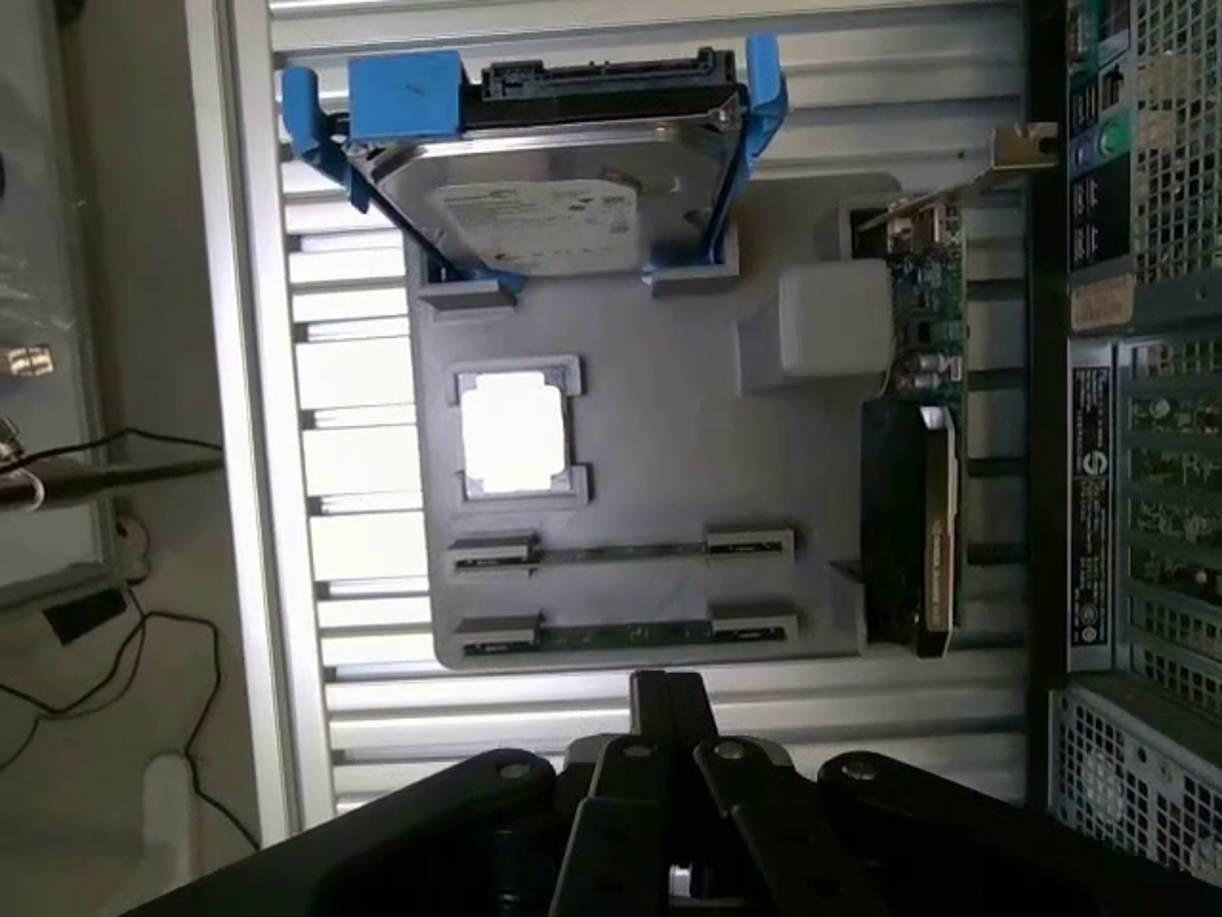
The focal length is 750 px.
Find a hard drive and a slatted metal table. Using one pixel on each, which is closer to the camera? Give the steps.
Hard drive: pixel (554, 203), depth ≈ 22.6 cm
Slatted metal table: pixel (421, 717), depth ≈ 35.3 cm
Depths: 22.6 < 35.3
Answer: hard drive
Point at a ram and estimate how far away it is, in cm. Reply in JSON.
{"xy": [623, 627], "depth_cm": 33.3}
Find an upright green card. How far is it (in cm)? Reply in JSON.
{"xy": [921, 318], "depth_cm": 26.6}
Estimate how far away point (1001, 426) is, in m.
0.333
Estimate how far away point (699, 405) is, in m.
0.329
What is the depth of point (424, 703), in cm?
35.2
